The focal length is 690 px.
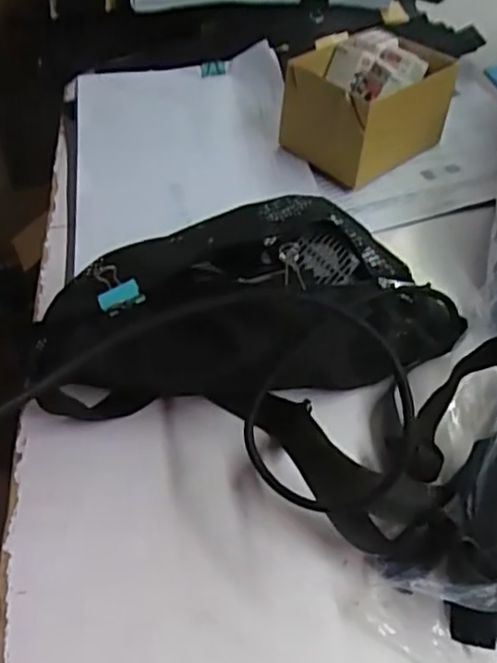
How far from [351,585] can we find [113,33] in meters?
0.734

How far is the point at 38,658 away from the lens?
0.359 m

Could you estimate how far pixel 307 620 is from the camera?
366mm

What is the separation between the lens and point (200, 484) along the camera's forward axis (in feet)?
1.401

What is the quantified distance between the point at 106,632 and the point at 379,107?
45.1cm

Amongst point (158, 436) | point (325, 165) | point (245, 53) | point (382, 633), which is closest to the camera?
point (382, 633)

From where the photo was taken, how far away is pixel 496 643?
35.9 centimetres

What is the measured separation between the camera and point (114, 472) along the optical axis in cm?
43.5

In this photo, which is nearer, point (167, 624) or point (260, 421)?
point (167, 624)

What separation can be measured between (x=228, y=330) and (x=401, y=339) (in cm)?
12.7

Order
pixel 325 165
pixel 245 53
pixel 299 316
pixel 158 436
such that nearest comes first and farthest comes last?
pixel 299 316 → pixel 158 436 → pixel 325 165 → pixel 245 53

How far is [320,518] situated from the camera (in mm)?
411

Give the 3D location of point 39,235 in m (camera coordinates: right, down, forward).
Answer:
(-0.339, -0.155, 1.107)

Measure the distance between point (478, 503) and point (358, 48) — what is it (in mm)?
453

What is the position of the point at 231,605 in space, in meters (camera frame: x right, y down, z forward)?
(-0.009, 0.147, 0.373)

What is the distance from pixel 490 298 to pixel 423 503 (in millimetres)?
153

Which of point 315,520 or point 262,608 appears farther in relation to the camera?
point 315,520

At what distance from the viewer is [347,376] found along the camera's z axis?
0.462m

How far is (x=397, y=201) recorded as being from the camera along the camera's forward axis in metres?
0.620

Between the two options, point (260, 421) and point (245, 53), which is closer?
point (260, 421)

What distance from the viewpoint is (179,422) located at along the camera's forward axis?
0.457m

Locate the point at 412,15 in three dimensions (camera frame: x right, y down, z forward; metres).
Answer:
(0.203, -0.391, 0.848)

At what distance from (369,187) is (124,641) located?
0.432 meters
